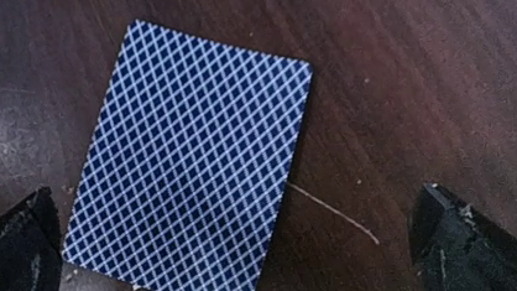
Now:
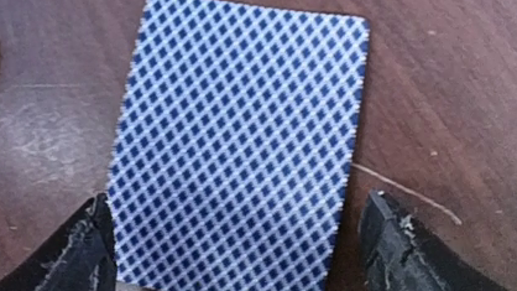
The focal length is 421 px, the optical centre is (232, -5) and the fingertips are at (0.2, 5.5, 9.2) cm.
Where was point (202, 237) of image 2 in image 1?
[157, 234]
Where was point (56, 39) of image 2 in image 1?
[43, 52]
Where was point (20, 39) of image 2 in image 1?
[10, 48]
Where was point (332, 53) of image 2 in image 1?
[279, 90]
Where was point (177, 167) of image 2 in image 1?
[140, 173]
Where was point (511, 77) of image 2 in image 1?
[433, 124]
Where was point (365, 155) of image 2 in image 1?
[299, 177]
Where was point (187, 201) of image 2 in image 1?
[146, 202]
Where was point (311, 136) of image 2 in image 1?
[255, 157]
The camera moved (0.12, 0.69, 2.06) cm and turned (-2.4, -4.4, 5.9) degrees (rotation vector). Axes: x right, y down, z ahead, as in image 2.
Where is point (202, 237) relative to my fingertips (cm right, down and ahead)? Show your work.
Same point in image 1: (157, 234)
Lens distortion: too large to triangulate
Depth ≈ 9.9 cm
Right of the camera ≈ -0.8 cm
Down from the camera ≈ 6.4 cm
Offset = (right, down, depth) - fingertips = (-0.8, 6.4, 9.9) - (0.2, 5.5, 9.2) = (-1.0, 0.9, 0.7) cm
If I closed now, would that point be between the fingertips? maybe
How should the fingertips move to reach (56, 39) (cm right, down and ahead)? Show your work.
Same point in image 1: (43, 52)
Lens distortion: too large to triangulate
Depth ≈ 12.4 cm
Right of the camera ≈ -5.5 cm
Down from the camera ≈ 1.4 cm
Offset = (right, down, depth) - fingertips = (-5.5, 1.4, 12.4) - (0.2, 5.5, 9.2) = (-5.7, -4.1, 3.2) cm
If I closed now, would that point be between the fingertips? no
